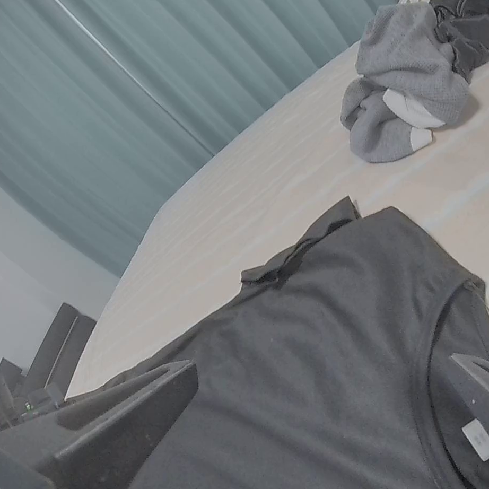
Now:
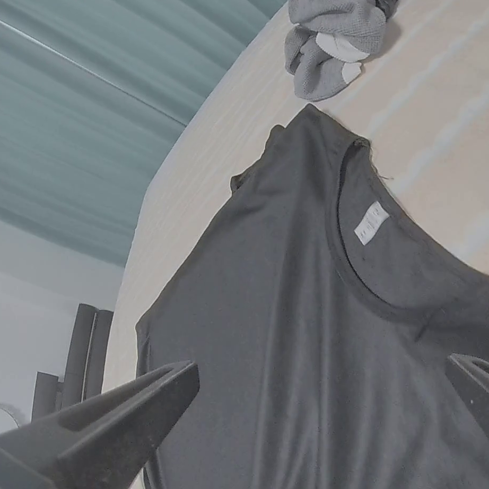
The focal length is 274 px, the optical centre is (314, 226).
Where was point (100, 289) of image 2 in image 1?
[87, 293]
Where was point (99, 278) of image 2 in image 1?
[90, 281]
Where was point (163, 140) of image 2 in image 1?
[185, 162]
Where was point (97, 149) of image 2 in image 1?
[122, 156]
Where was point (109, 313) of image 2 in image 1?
[91, 321]
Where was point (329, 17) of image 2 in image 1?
[406, 74]
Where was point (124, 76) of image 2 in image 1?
[165, 91]
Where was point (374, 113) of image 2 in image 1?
[450, 193]
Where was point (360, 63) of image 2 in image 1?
[431, 131]
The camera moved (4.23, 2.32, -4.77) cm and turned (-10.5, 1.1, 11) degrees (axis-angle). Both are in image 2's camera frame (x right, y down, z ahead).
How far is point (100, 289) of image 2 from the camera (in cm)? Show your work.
In image 1: (87, 293)
Lens distortion: too large to triangulate
Depth ≈ 205.5 cm
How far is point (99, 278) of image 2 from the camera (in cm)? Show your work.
In image 1: (90, 281)
Lens distortion: too large to triangulate
Depth ≈ 209.0 cm
